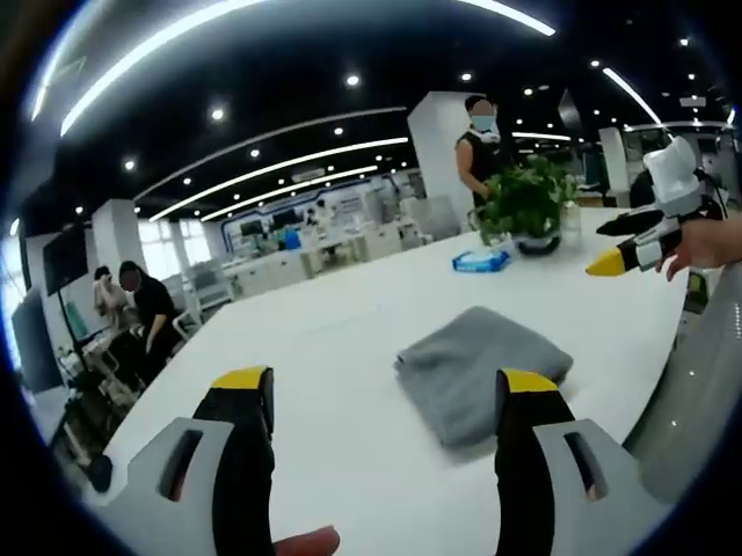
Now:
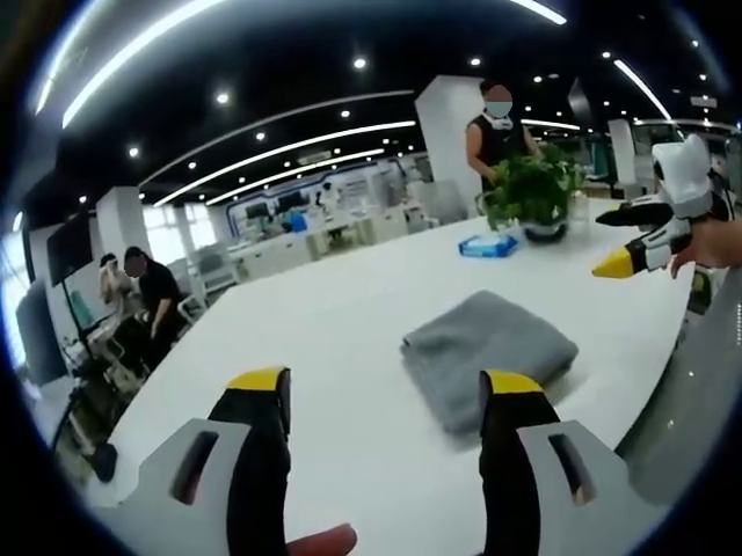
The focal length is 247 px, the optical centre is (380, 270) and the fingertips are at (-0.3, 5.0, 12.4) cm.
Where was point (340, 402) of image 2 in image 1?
[333, 417]
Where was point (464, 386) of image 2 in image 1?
[460, 400]
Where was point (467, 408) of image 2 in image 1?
[463, 422]
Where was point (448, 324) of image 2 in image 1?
[442, 340]
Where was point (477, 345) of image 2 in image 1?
[471, 360]
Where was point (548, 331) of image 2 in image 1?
[542, 344]
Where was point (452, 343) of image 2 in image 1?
[447, 358]
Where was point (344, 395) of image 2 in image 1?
[338, 410]
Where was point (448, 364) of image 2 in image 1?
[442, 379]
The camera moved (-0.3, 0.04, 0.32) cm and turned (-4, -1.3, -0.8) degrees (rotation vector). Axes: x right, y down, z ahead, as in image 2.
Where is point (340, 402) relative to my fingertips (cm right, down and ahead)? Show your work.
In image 1: (333, 417)
Lens distortion: too large to triangulate
Depth by eye ≈ 28.9 cm
Right of the camera ≈ -5.3 cm
Down from the camera ≈ 17.5 cm
Offset = (right, down, depth) - fingertips = (-5.3, 17.5, 28.9) - (-0.3, 5.0, 12.4) = (-5.0, 12.5, 16.5) cm
Would closing now pinch that exact spot? no
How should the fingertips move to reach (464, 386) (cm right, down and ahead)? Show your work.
In image 1: (460, 400)
Lens distortion: too large to triangulate
Depth by eye ≈ 24.8 cm
Right of the camera ≈ 9.6 cm
Down from the camera ≈ 13.4 cm
Offset = (right, down, depth) - fingertips = (9.6, 13.4, 24.8) - (-0.3, 5.0, 12.4) = (9.9, 8.4, 12.4) cm
Would closing now pinch that exact spot? no
